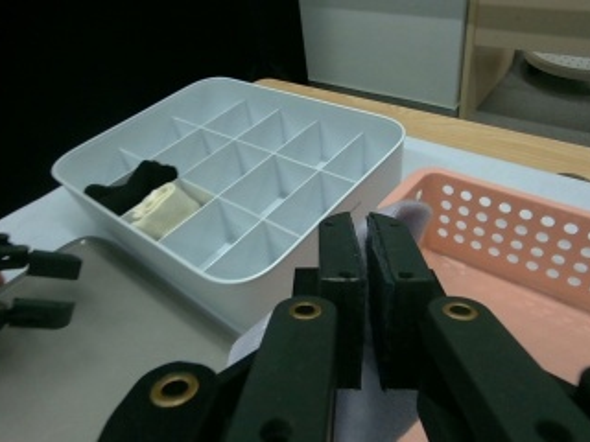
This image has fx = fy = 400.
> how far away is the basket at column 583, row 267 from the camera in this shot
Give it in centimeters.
26.9 cm.
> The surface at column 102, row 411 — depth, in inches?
12.0 in.
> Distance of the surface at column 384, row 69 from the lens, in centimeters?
159.4 cm.
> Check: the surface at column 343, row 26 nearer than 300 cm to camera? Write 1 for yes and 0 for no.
1
